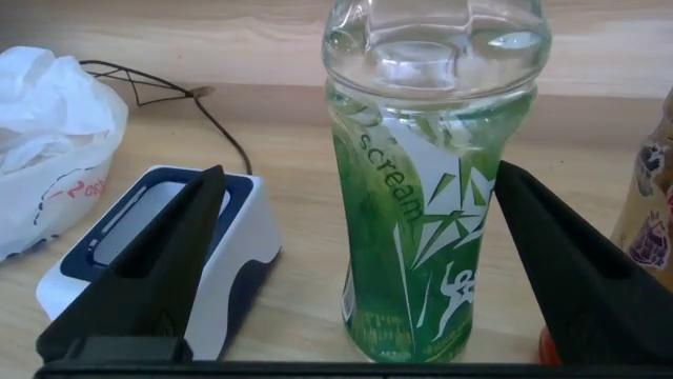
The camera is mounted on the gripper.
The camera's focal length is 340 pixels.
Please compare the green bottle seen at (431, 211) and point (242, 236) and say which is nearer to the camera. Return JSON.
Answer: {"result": "green bottle seen at (431, 211)"}
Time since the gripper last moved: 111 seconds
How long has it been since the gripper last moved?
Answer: It has been 111 seconds since the gripper last moved.
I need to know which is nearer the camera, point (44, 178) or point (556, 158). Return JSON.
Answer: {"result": "point (44, 178)"}
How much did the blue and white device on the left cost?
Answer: I can't tell its price from the photo.
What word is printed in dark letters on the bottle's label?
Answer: Scream
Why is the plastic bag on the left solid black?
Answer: It isn't black; it's white.
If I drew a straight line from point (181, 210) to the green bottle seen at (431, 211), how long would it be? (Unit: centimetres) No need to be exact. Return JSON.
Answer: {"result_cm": 7}
